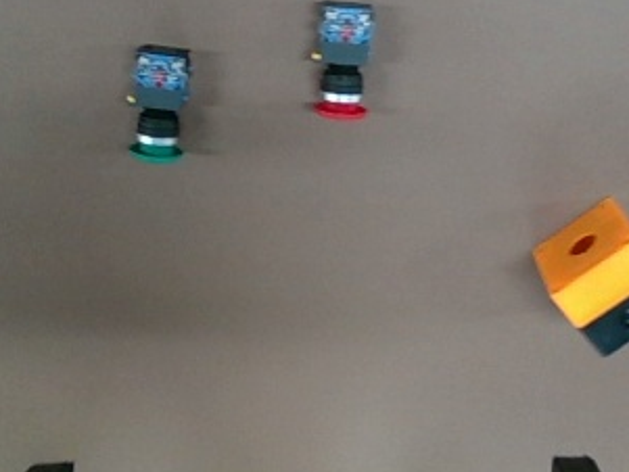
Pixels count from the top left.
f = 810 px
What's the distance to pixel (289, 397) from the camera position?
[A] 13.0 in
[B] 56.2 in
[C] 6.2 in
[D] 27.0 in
[D]
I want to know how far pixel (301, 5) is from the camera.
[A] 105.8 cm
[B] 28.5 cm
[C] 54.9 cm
[C]
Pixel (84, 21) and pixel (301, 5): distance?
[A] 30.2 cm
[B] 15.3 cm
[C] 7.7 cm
[B]
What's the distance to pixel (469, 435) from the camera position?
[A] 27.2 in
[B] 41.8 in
[A]
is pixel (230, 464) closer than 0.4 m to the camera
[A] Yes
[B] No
[B]
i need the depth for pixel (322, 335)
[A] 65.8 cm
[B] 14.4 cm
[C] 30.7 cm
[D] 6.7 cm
[A]
